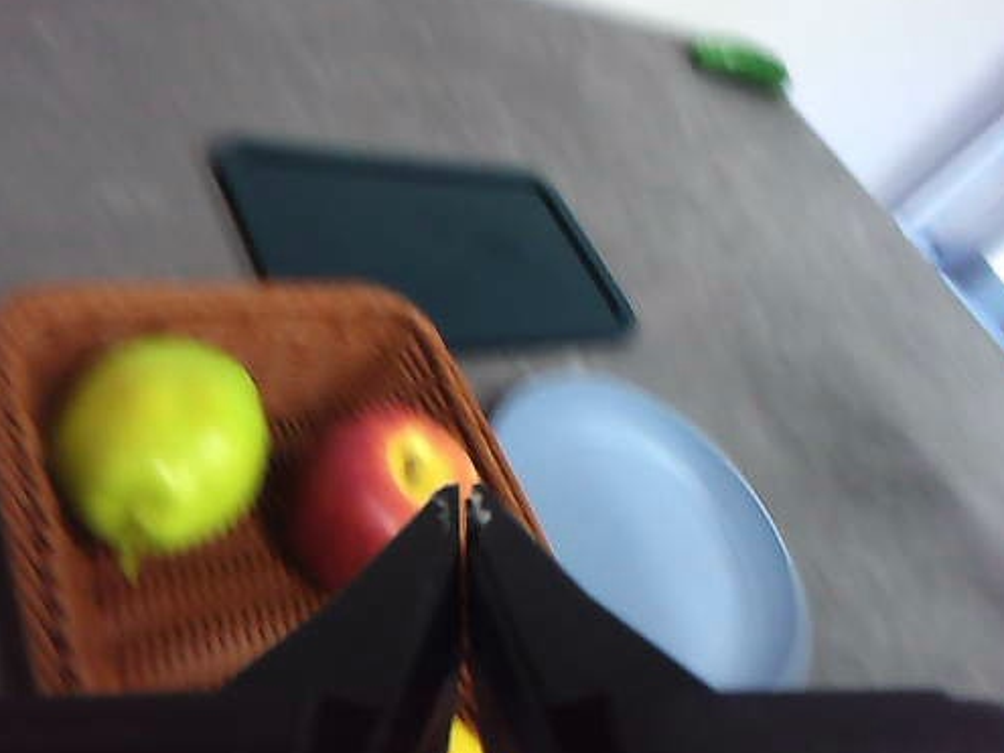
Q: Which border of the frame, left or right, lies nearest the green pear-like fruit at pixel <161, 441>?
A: left
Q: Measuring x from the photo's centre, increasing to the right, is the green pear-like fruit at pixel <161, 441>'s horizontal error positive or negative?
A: negative
